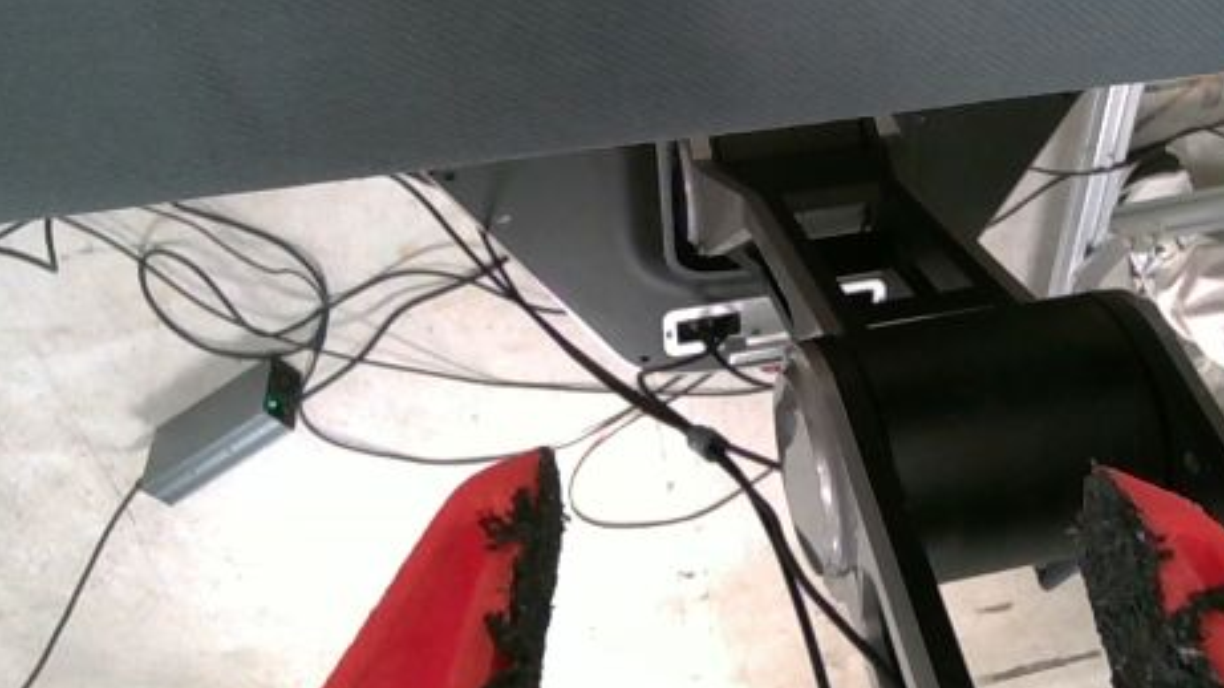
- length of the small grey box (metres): 0.24
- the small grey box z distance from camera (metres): 1.31
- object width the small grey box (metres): 0.09
